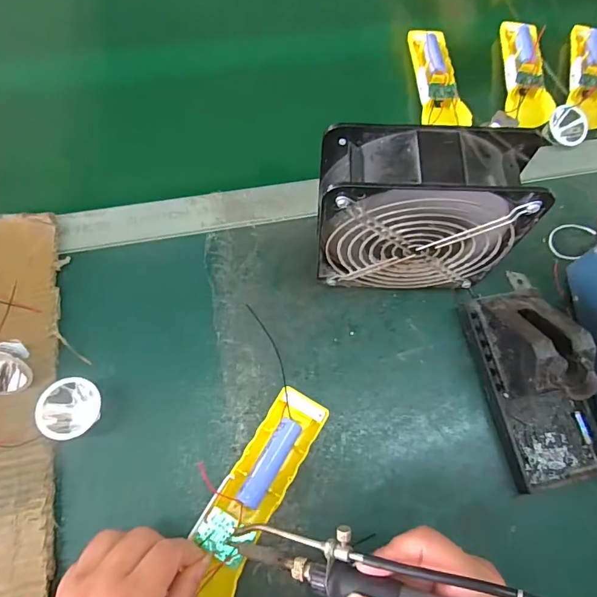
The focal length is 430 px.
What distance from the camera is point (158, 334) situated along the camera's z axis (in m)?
0.376

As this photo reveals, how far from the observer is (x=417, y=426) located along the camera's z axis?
35.0 cm

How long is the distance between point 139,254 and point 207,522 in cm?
23.7

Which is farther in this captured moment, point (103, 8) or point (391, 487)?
point (103, 8)

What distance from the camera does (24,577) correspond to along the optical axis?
0.992 feet

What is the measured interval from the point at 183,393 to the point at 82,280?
13.7cm

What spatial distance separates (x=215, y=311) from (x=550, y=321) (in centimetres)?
27.8

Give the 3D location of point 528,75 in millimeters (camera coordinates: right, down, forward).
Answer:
(264, -257, 477)

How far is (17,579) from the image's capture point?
0.302 m

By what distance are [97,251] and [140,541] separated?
0.253 meters

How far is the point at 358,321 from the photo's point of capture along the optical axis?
0.381m

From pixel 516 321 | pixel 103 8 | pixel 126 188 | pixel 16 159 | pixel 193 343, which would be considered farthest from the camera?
pixel 126 188

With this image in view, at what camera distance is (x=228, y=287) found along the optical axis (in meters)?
0.393

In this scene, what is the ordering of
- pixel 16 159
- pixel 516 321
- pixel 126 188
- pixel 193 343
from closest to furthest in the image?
pixel 516 321 → pixel 193 343 → pixel 16 159 → pixel 126 188

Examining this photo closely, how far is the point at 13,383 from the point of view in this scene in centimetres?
33.6

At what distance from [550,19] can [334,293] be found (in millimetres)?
824

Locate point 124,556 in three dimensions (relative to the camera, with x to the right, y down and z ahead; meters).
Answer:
(-0.097, 0.145, 0.246)

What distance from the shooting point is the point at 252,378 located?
14.27 inches

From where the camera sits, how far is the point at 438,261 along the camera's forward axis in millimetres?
335

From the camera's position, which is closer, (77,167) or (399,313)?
(399,313)

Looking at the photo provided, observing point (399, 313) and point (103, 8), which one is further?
point (103, 8)

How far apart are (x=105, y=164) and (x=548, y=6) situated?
3.319 feet

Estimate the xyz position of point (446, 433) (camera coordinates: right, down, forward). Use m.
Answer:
(0.123, 0.112, 0.348)
